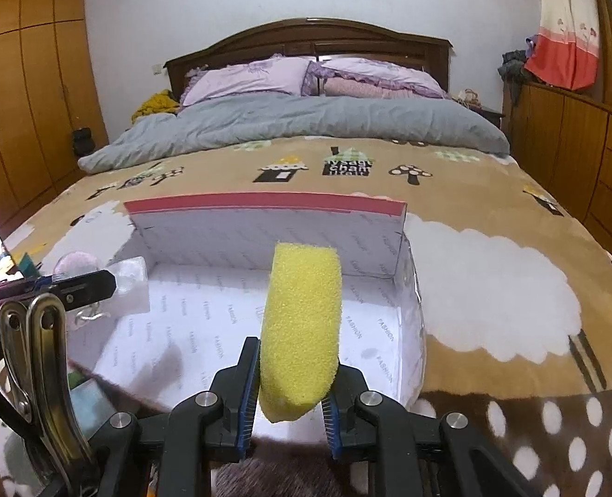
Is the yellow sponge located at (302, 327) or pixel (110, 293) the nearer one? The yellow sponge located at (302, 327)
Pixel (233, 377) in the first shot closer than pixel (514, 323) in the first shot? Yes
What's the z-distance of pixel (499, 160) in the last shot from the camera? 68 cm
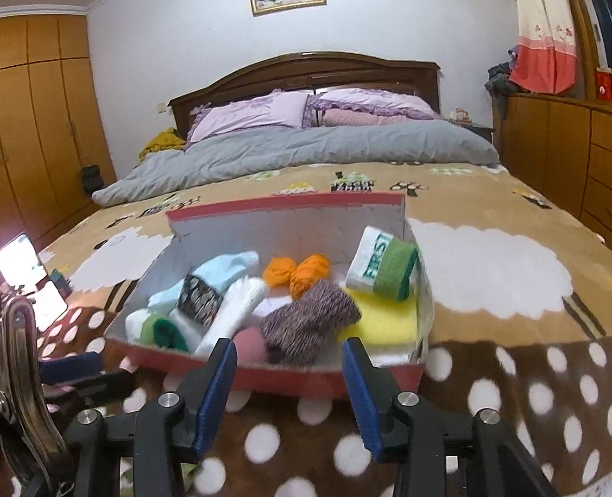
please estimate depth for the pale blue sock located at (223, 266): 30 cm
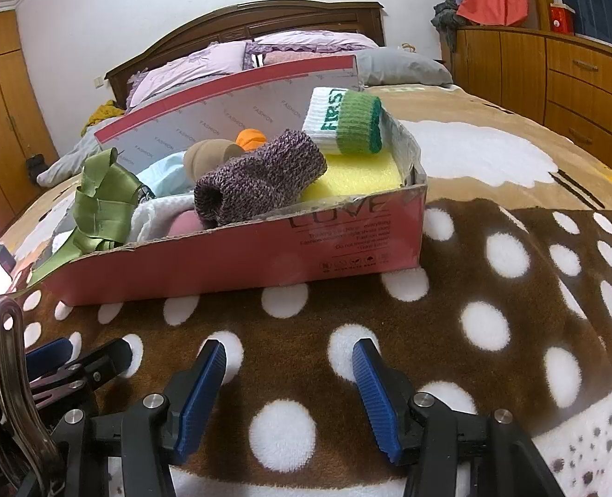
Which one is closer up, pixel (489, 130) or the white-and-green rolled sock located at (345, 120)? The white-and-green rolled sock located at (345, 120)
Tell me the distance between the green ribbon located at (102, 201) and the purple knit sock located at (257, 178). 10 cm
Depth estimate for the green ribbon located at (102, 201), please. 14 cm
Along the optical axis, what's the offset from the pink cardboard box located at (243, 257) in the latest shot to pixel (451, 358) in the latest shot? -3 cm
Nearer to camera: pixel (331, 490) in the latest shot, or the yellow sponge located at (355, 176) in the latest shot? Pixel (331, 490) in the latest shot
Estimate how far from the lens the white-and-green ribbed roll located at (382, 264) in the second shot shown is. 22 cm
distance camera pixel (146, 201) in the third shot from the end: 25 cm
